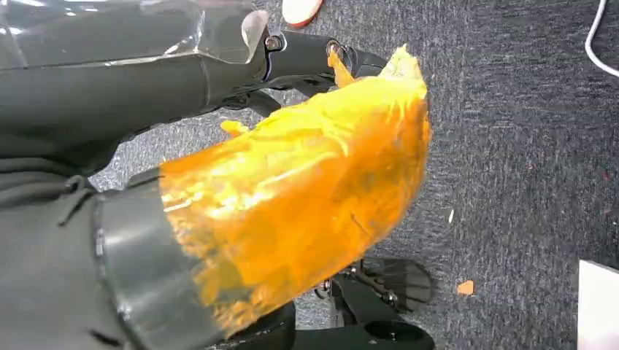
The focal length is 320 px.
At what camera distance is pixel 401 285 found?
592 mm

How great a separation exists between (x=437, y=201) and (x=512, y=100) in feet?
0.727

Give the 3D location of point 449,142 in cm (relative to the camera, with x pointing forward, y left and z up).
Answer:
(59.9, -26.7, 6.6)

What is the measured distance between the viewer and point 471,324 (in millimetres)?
541

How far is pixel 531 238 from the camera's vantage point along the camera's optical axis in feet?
1.710

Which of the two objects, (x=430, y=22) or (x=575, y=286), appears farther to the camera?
(x=430, y=22)

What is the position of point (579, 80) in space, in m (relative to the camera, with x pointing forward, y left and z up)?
(0.517, -0.445, 0.159)

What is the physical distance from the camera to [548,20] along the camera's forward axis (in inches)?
21.50

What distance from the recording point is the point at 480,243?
1.816 ft

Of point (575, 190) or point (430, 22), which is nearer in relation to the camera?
point (575, 190)

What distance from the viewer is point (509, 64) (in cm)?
56.8

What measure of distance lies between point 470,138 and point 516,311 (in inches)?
12.00

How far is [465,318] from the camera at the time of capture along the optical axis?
546 mm

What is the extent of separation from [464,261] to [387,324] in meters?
0.367

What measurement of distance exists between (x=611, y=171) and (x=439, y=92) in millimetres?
296

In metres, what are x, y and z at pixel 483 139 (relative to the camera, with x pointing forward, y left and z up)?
(0.573, -0.318, 0.069)

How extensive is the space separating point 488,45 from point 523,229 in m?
0.341

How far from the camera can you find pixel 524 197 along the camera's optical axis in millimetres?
534

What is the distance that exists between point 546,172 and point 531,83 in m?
0.158

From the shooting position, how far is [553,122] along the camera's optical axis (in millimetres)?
527
